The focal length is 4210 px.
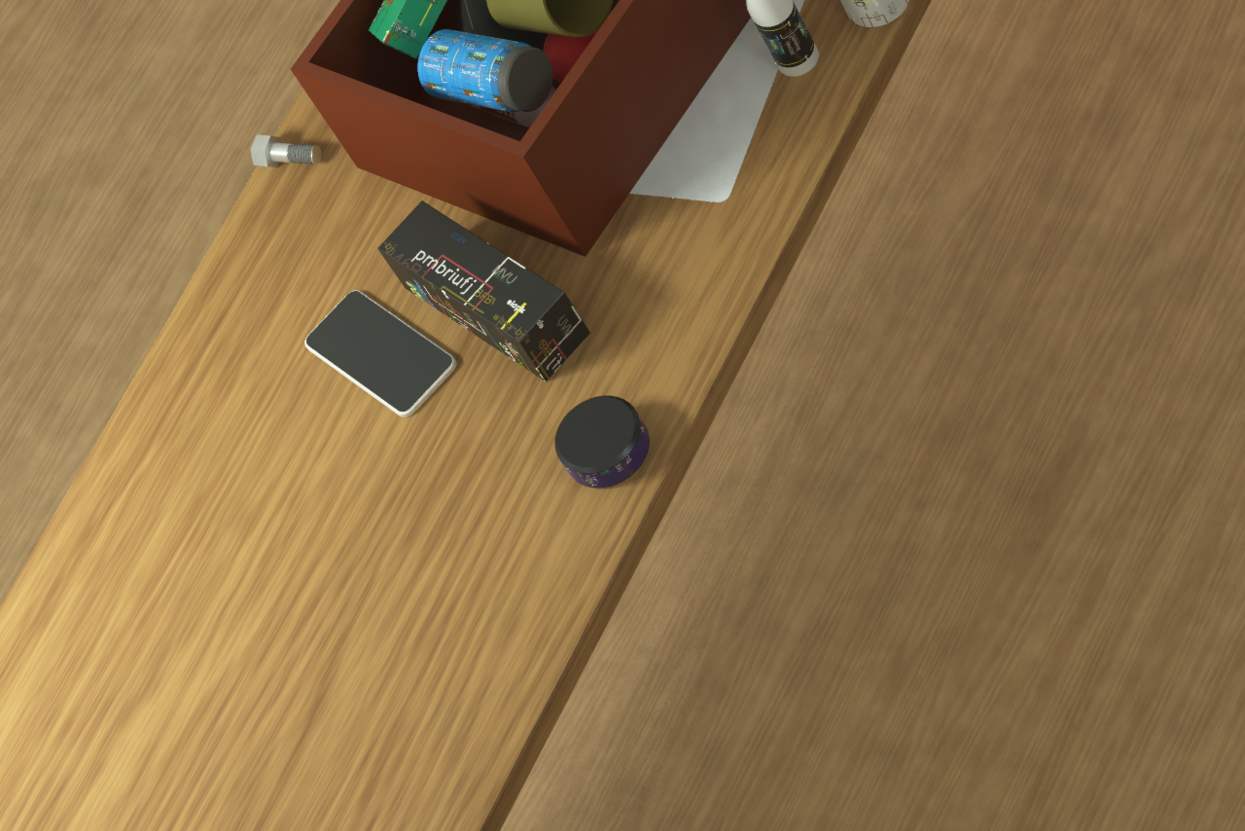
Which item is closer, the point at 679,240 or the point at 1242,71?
the point at 679,240

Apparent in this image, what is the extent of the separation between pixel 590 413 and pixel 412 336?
0.814ft

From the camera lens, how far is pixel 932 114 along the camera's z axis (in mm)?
5088

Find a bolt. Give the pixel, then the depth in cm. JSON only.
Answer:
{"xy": [282, 152], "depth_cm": 426.9}

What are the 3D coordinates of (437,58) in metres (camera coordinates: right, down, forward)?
(-0.178, -0.343, 4.055)

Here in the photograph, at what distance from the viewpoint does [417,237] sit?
408.0cm

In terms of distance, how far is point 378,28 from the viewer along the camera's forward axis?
413.2cm

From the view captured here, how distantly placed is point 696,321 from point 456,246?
0.248 metres

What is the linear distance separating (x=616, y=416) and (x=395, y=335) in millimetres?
292

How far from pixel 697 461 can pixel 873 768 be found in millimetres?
489

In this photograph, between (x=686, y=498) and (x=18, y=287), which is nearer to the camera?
(x=686, y=498)

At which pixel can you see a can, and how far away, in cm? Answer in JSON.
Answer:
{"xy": [602, 442], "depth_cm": 392.0}

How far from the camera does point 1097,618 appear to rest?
15.202ft

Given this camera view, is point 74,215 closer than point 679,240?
No

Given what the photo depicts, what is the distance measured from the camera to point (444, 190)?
416.1cm

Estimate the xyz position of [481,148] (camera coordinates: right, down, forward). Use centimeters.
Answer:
(-13.4, -25.4, 400.1)

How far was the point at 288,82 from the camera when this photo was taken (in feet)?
17.992

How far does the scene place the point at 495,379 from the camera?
13.284ft

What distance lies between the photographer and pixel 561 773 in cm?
476.8
